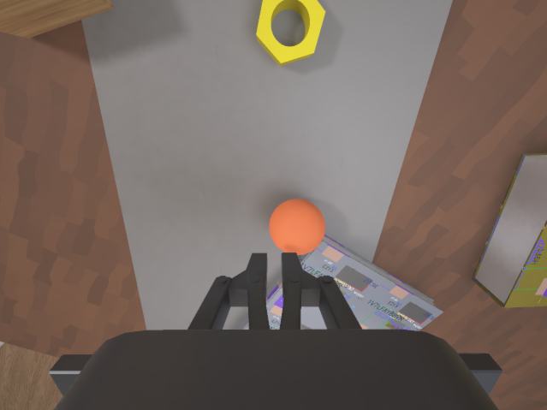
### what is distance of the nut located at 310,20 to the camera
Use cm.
12.5

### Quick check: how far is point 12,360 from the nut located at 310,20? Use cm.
215.5

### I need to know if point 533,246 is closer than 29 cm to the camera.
Yes

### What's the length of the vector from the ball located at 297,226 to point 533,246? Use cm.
16.9

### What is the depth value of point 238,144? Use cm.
16.7

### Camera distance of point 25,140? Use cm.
16.4

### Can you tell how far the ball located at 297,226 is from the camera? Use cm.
15.3

